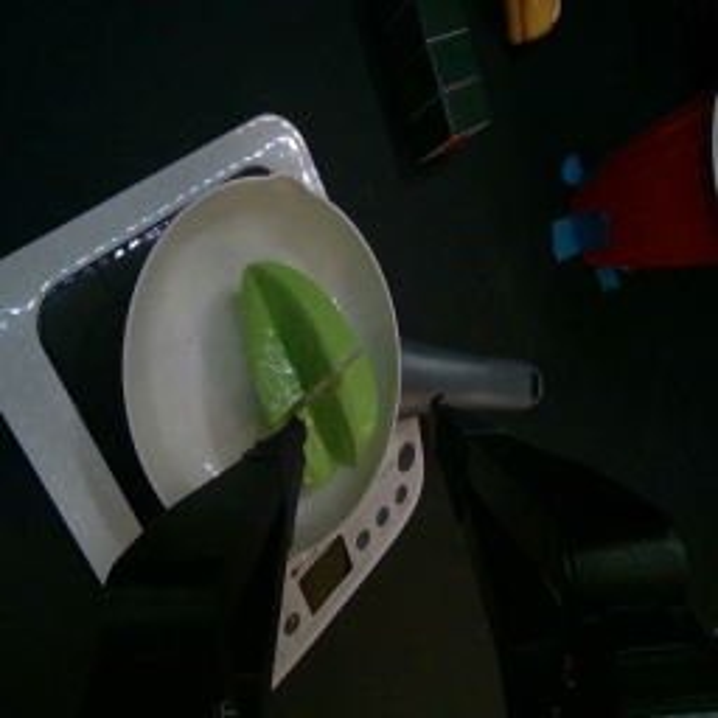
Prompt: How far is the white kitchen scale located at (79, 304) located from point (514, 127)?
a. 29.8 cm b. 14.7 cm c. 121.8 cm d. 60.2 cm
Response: a.

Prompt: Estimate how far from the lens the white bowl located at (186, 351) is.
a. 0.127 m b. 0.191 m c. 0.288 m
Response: b.

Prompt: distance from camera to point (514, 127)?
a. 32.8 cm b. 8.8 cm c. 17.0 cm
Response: a.

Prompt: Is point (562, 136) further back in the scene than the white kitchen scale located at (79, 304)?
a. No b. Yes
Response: b.

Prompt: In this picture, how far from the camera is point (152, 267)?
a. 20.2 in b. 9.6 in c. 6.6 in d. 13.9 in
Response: c.

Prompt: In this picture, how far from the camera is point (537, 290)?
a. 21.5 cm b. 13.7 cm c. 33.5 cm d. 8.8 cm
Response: c.

